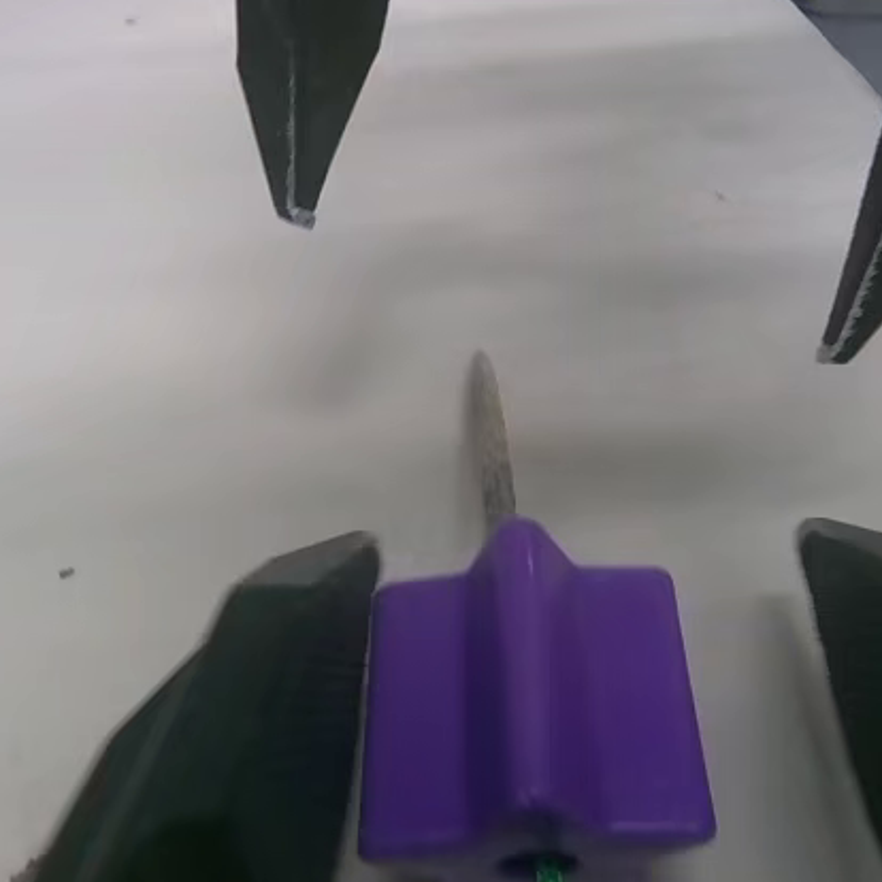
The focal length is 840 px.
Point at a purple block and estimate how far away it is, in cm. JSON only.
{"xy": [531, 729], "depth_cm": 7.1}
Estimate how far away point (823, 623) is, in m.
0.096
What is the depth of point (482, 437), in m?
0.134
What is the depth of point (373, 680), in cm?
8.4
